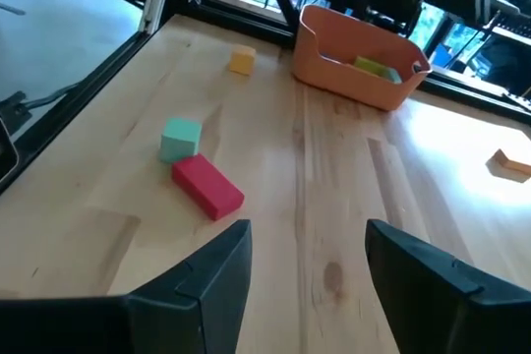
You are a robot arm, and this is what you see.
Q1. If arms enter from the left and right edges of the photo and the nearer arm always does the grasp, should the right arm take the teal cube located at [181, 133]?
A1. no

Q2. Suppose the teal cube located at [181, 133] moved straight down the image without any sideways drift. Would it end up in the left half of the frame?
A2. yes

